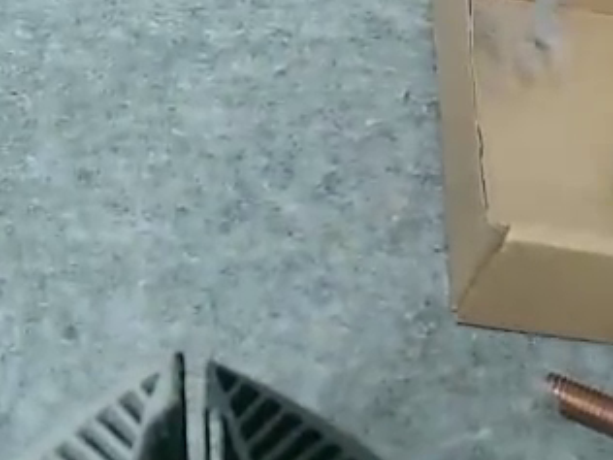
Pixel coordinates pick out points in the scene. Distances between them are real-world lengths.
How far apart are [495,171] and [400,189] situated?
1.61 inches

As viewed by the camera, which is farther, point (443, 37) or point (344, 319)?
point (443, 37)

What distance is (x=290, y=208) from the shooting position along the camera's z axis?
0.245 metres

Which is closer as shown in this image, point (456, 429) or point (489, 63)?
point (456, 429)

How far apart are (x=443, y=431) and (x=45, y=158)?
13.1cm

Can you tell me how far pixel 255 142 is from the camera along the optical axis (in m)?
0.257

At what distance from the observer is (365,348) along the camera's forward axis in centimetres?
22.2

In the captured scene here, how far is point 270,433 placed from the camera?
113 mm

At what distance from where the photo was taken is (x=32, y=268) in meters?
0.223

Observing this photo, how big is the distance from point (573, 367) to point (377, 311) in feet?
0.171

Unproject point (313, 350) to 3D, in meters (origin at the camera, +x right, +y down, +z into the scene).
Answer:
(0.002, 0.030, 0.220)

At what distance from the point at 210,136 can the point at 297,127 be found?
26 millimetres

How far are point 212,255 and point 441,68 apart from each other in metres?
0.103

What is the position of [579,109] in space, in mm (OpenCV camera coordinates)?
(93, -41, 304)

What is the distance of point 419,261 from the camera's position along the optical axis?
24.1 cm

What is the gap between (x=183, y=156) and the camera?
0.825 ft

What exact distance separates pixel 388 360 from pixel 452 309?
2.4 centimetres

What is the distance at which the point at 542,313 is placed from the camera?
230 mm

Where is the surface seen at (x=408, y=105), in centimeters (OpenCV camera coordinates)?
(3.2, -3.9, 27.6)

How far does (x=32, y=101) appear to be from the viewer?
25.5 cm
